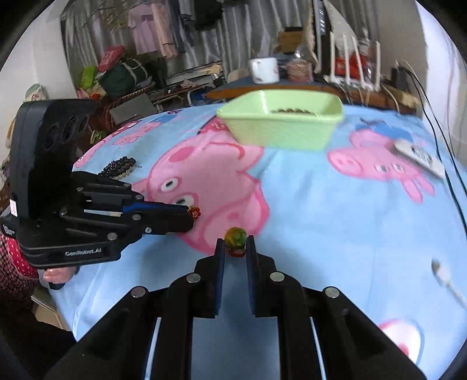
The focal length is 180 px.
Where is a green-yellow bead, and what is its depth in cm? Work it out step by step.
Location: (235, 237)
Edges: (233, 248), (237, 227)
Span in pixels = √((237 − 233)² + (248 − 227)²) = 21 px
Real span ≈ 1.5 cm
Distance from the camera = focal length × real span ÷ span in pixels = 180 × 1.5 ÷ 21 = 12.9 cm
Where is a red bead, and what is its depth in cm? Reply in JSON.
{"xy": [194, 212], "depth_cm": 15.9}
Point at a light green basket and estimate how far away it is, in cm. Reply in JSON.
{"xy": [280, 131], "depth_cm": 20.0}
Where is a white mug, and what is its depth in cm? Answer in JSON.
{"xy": [264, 70], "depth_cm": 41.6}
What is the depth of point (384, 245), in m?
0.10
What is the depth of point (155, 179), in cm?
23.2
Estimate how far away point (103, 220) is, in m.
0.10
